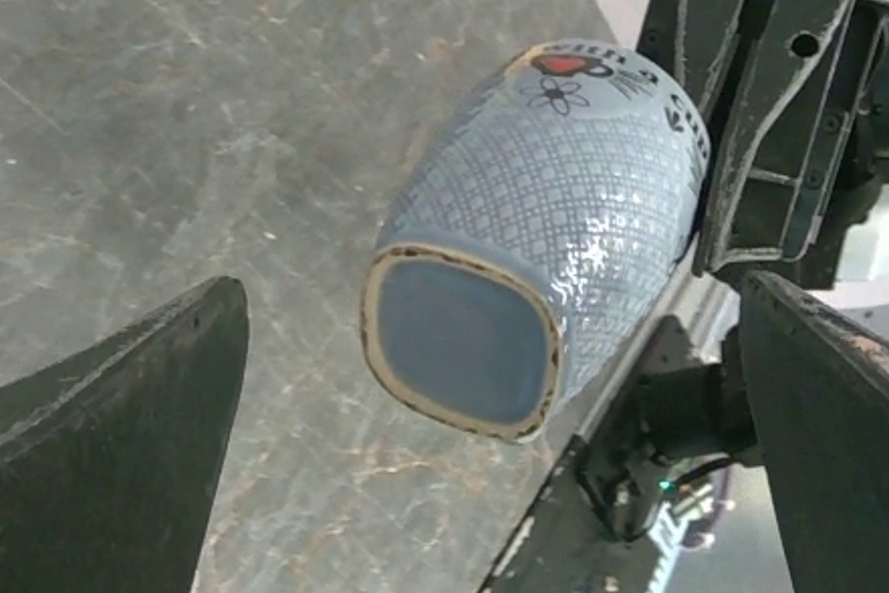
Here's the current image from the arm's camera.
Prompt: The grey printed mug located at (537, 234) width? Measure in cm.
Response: 5.6

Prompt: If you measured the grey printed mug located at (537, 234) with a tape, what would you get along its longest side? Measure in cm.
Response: 9.8

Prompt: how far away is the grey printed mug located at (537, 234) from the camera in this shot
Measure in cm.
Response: 16.2

